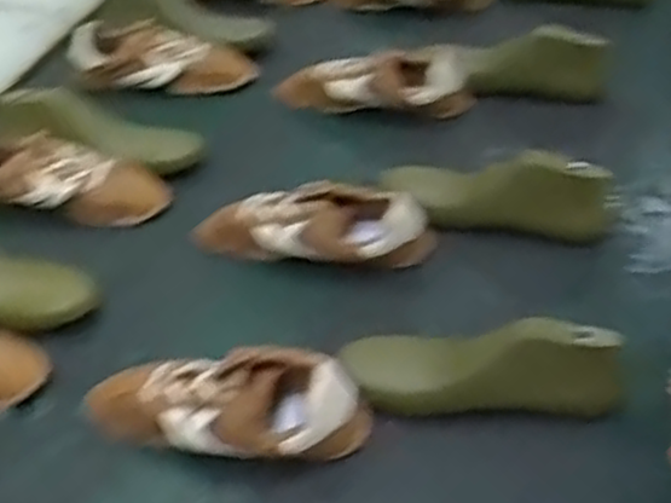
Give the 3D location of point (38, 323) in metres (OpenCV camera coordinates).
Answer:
(-0.280, 0.068, 0.867)

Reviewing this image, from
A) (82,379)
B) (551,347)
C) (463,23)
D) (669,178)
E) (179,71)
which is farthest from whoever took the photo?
(463,23)

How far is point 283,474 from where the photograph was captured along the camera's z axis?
746mm

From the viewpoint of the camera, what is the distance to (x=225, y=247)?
928 millimetres

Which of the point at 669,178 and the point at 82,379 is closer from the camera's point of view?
the point at 82,379

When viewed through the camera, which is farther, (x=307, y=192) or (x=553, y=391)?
(x=307, y=192)

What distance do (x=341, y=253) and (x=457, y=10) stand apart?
63.3 cm

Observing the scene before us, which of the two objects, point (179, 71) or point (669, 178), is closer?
point (669, 178)

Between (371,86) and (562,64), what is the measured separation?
233 millimetres

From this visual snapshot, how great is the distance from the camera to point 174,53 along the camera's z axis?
4.037 feet

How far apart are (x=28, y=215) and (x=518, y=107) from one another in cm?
58.0

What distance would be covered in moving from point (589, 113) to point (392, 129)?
0.781ft

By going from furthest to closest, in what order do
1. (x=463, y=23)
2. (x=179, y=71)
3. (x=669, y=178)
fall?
(x=463, y=23)
(x=179, y=71)
(x=669, y=178)

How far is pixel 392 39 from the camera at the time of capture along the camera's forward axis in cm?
140.8

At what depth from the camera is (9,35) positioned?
1295 mm

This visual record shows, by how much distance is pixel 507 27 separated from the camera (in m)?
1.39

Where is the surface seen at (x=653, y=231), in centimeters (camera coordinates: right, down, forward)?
(34.3, -2.2, 96.1)

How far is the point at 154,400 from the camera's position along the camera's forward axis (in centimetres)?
75.2

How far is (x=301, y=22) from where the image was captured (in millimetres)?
1408

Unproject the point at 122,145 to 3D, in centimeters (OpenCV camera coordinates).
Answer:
(-25.2, -12.5, 108.5)

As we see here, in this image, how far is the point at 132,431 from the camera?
2.531 ft

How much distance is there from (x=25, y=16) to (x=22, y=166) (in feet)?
1.27

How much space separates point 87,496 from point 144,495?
0.04 meters
